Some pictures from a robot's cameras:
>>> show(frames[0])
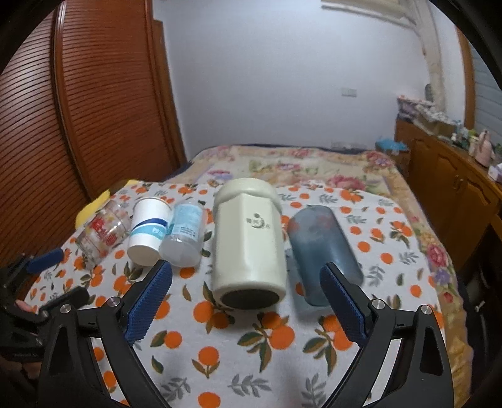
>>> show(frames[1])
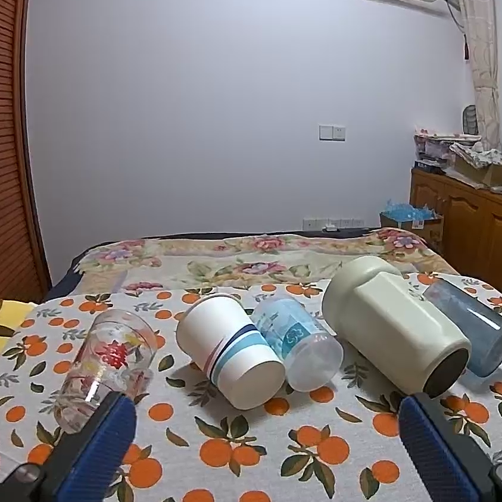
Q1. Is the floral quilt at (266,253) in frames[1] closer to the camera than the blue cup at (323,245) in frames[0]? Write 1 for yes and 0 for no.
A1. 0

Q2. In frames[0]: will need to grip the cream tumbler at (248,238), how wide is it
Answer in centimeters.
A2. 6.9 centimeters

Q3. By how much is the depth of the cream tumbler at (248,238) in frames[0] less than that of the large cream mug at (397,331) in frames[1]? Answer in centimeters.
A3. 11.0 centimeters

